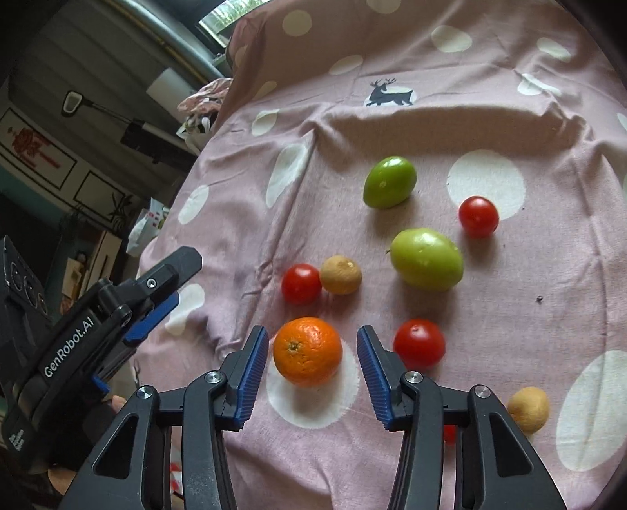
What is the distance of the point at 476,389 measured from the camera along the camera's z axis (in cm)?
6.4

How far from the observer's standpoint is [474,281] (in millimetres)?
125

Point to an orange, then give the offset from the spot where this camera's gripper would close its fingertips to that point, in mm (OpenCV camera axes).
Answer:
(307, 352), offset (-4, 8, -4)

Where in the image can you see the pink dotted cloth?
[431, 98]

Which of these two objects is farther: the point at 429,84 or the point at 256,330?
the point at 429,84

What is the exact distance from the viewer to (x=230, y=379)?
0.078 meters

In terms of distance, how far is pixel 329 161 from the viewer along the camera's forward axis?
21.3 cm

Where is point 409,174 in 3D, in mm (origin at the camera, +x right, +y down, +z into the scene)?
(68, -67, 152)

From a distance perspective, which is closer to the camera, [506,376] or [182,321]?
[506,376]

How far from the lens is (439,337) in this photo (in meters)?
0.110

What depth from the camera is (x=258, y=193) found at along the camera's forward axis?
25.5cm

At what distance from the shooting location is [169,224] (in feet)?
1.157

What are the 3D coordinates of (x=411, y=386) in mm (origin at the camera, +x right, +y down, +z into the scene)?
(34, 40, 71)

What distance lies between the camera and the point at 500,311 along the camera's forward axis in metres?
0.110

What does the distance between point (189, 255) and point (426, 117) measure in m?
0.211

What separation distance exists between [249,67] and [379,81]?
1.134 feet

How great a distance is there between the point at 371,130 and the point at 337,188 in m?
0.064

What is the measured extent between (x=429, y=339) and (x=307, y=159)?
0.177 m

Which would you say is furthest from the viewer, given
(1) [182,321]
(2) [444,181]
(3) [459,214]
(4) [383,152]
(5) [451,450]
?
(1) [182,321]
